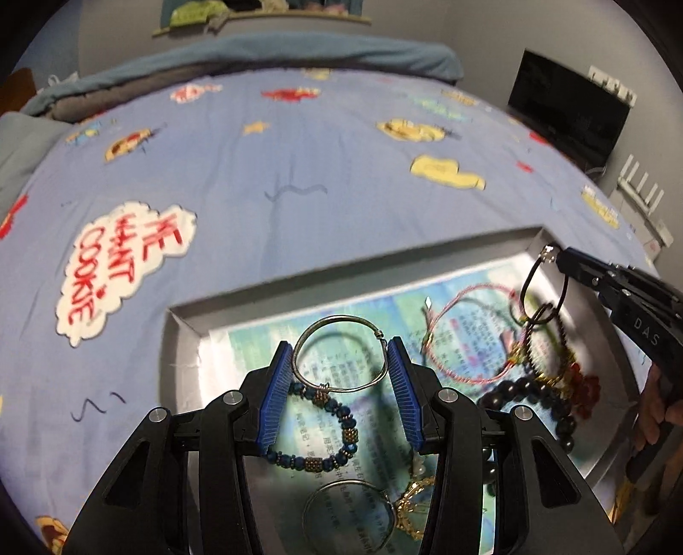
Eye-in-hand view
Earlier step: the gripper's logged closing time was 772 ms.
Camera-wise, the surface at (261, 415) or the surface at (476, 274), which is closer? the surface at (261, 415)
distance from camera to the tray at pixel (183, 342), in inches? 4.9 inches
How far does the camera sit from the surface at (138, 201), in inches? 8.1 inches
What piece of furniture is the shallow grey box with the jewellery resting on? Bed
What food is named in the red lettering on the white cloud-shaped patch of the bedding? Cookie
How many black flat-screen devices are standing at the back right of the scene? There is one.
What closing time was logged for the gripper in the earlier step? 772 ms
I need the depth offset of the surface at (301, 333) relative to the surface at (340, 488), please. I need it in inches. 2.0 inches
